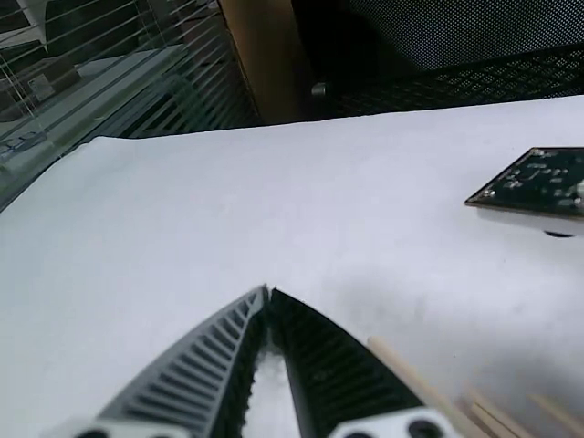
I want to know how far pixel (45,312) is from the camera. 0.337 m
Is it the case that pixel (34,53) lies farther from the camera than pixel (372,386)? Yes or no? Yes
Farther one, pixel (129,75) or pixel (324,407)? Pixel (129,75)
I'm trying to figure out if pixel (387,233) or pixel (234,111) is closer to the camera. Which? Pixel (387,233)
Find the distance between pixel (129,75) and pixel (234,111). 0.382 m
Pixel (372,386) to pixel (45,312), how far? 0.333 m
